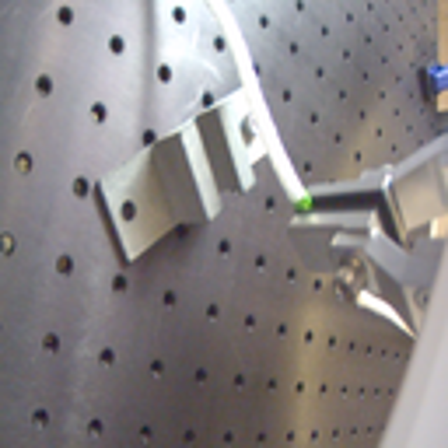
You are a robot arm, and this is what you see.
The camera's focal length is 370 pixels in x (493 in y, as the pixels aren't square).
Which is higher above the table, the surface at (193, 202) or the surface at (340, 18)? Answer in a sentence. Of the surface at (193, 202) and the surface at (340, 18), the surface at (193, 202) is higher.
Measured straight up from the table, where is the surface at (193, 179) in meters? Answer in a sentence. Measured up from the table, the surface at (193, 179) is at 0.03 metres.
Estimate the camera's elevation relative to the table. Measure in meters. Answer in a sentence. The camera is 0.15 metres above the table.
